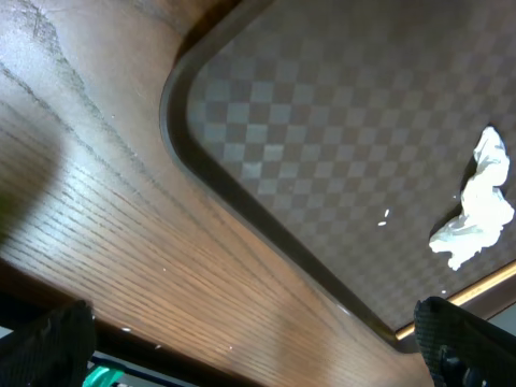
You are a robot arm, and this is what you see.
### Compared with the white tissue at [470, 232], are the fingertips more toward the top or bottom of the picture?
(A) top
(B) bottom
(B) bottom

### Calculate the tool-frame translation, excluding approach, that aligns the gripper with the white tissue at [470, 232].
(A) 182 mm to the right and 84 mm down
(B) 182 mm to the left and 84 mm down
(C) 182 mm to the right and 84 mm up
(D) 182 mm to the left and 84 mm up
(A) 182 mm to the right and 84 mm down

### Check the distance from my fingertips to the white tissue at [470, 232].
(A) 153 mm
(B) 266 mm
(B) 266 mm

